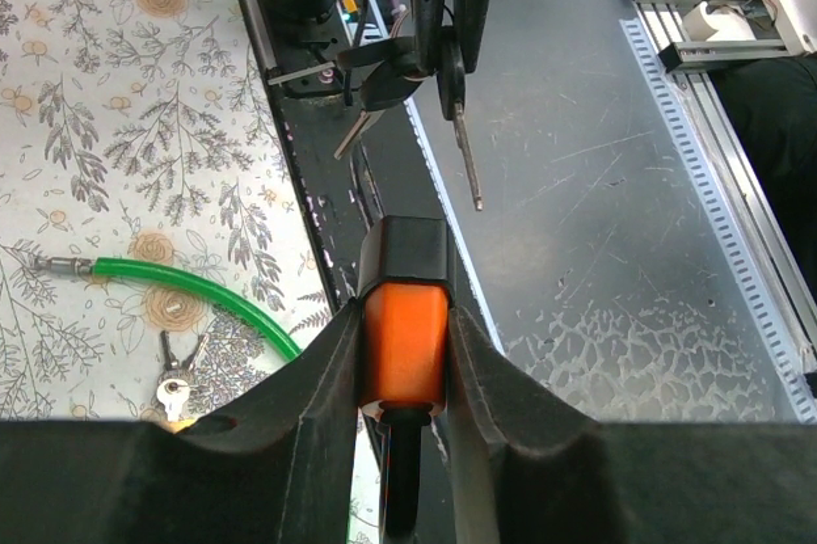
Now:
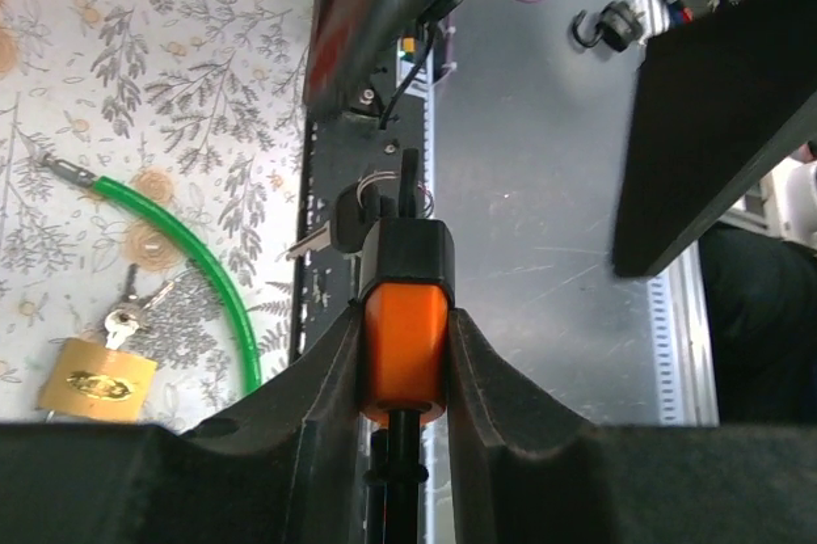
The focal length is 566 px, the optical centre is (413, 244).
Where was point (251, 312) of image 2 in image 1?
[293, 334]
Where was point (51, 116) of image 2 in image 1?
[26, 218]
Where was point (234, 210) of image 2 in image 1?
[238, 241]
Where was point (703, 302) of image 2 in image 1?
[741, 149]
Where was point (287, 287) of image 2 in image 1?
[320, 296]
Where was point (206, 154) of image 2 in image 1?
[190, 196]
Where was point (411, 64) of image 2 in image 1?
[357, 24]
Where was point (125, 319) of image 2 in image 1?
[174, 387]
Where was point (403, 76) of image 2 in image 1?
[353, 38]
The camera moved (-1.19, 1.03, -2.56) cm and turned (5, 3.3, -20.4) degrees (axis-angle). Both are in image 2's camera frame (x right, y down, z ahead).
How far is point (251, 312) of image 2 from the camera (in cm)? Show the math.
Match in image 1: (293, 334)
Lens distortion: small
Without the rotation = (293, 334) rotated by (-5, -3.3, 20.4) degrees = (224, 331)
Shift in x = 224 - 251 = -27 px
Pixels from centre = 224 - 413 = -189 px
Depth = (focal length · move right - pixels from centre · move ahead) / shift = (566 · (-1.19) - (-189) · (-2.56)) / (-27) = (-673.54 - 483.84) / (-27) = -1157.38 / (-27) = 42.9 cm
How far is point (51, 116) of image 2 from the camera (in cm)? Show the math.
Match in image 1: (26, 218)
Lens distortion: small
Without the rotation = (26, 218) rotated by (-5, -3.3, 20.4) degrees = (8, 123)
Shift in x = 8 - 51 = -43 px
Pixels from centre = 8 - 413 = -405 px
Depth = (focal length · move right - pixels from centre · move ahead) / shift = (566 · (-1.19) - (-405) · (-2.56)) / (-43) = (-673.54 - 1036.8) / (-43) = -1710.34 / (-43) = 39.8 cm
